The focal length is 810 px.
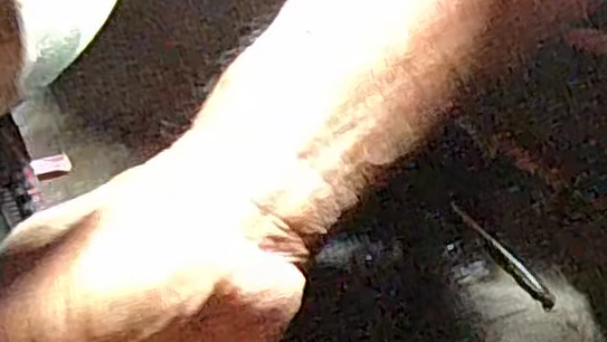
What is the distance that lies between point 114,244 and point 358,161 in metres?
0.081

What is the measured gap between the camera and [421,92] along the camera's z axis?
27.0cm

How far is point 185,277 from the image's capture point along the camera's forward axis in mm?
224

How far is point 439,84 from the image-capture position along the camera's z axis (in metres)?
0.275

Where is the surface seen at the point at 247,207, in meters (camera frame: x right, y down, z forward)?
(-0.016, 0.010, 0.236)

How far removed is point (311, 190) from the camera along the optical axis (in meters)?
0.249

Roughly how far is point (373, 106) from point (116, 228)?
0.295ft

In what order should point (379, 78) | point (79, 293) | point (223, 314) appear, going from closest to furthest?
point (79, 293) < point (223, 314) < point (379, 78)

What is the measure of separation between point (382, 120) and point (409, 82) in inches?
0.64

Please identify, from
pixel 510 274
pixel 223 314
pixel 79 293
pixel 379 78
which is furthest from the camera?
pixel 510 274

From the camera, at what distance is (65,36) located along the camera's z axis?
0.238 m

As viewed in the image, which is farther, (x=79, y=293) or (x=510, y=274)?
(x=510, y=274)

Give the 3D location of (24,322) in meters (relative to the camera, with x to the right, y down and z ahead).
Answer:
(-0.073, 0.039, 0.216)

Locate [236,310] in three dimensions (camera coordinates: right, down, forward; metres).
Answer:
(-0.020, 0.041, 0.239)

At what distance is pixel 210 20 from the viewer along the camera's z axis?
750 mm

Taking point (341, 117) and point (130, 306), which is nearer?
point (130, 306)

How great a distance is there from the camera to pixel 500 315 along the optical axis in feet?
1.886

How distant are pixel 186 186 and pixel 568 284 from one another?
0.413m

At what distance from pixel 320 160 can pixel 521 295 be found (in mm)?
370

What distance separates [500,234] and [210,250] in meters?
0.392

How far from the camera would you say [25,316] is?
8.51 inches

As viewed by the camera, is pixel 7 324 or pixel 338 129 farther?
pixel 338 129

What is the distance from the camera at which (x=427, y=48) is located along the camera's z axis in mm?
271
